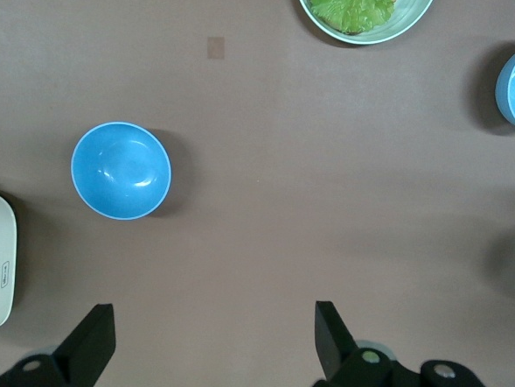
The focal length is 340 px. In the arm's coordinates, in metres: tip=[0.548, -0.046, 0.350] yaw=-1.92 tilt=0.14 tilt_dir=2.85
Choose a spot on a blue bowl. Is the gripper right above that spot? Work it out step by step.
Blue bowl: at (121, 167)
Spot straight below the gripper: (228, 169)
Offset right in the image ~ -0.158 m
Offset up in the image ~ 0.007 m
Image right, in the arm's axes = (cos(yaw), sin(yaw)) = (cos(-1.92), sin(-1.92)) = (-0.342, -0.940)
Image up, in the arm's axes = (-sin(yaw), cos(yaw)) = (0.940, -0.342)
Move = offset right * image right + offset up * image up = -0.158 * (-0.342, -0.940) + 0.007 * (0.940, -0.342) = (0.061, 0.146) m
New position = tip + move = (0.548, -0.046) + (0.061, 0.146) = (0.609, 0.100) m
Distance to move = sqrt(0.061**2 + 0.146**2) = 0.158 m
Lined up (within 0.02 m)? 0.158 >= 0.02, so no
